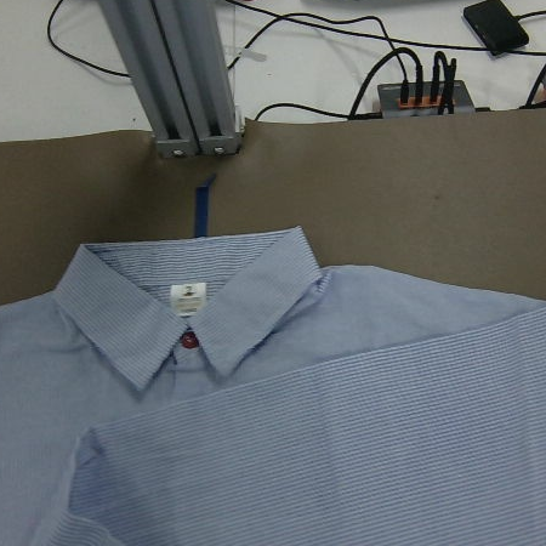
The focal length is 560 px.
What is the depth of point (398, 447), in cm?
36.2
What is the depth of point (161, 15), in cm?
33.4
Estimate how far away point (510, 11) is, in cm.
66.2
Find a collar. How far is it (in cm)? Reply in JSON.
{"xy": [268, 269], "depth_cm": 41.3}
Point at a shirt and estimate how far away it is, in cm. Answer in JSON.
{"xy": [23, 375], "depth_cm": 38.8}
